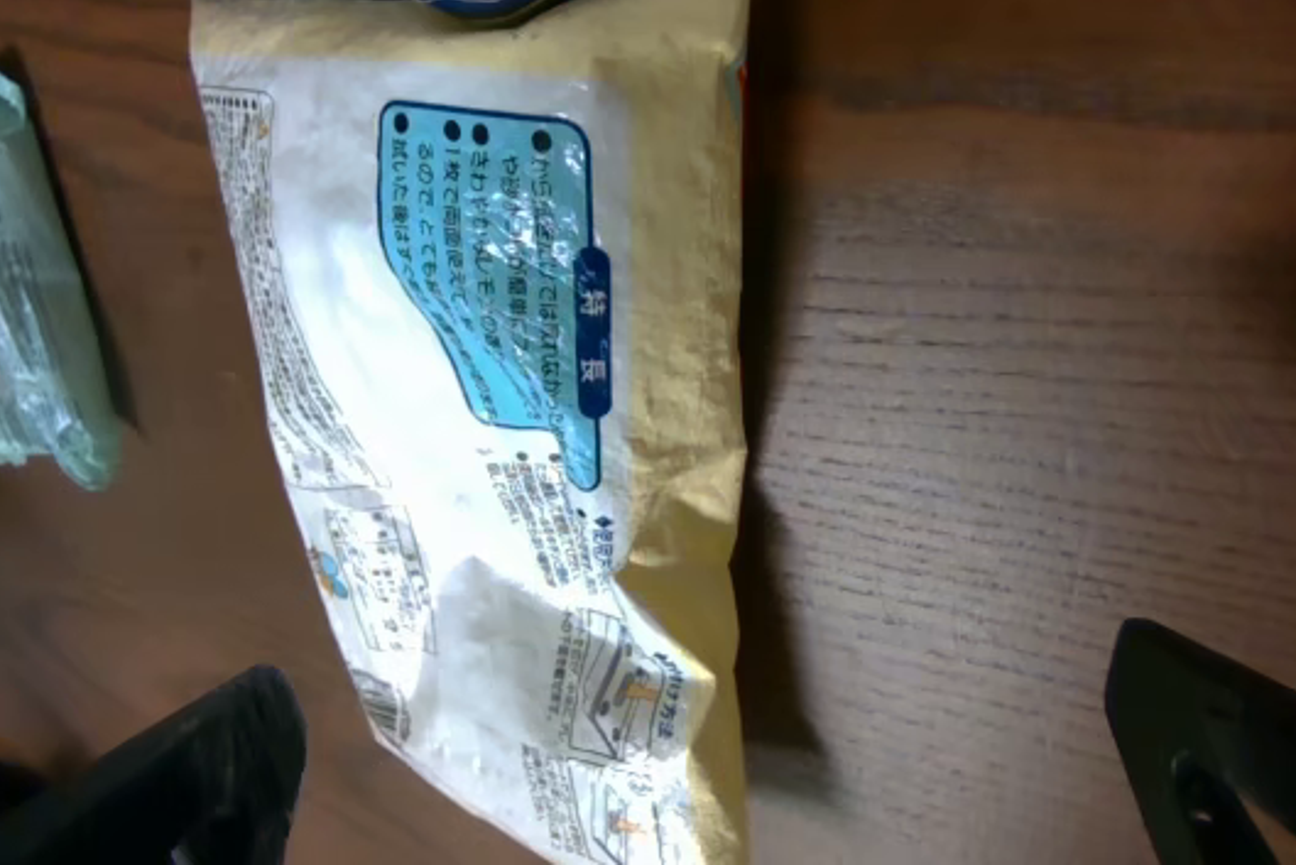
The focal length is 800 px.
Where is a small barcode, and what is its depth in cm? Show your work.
Pixel: (380, 702)
Endpoints: (368, 675), (401, 741)
Apparent size = sqrt((401 - 368)^2 + (741 - 675)^2) = 74 px
Real size ≈ 1.9 cm
Depth = focal length * real size / apparent size = 800 * 1.9 / 74 = 20.5 cm
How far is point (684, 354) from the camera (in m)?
0.13
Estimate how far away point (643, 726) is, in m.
0.16
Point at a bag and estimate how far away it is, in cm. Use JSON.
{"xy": [491, 403], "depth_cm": 13.4}
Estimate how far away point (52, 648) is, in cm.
38.8
